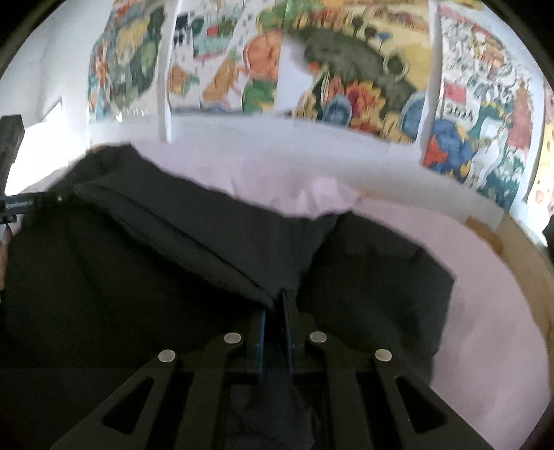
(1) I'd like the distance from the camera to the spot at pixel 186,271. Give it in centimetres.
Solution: About 11.7 cm
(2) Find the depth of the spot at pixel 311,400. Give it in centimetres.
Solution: About 8.4 cm
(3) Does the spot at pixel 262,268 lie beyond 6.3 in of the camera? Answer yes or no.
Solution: No
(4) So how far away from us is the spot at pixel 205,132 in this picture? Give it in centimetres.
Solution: About 39.9 cm
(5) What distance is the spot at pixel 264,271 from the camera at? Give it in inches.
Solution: About 4.9 in
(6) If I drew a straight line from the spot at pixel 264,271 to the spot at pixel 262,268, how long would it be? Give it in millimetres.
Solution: About 2 mm
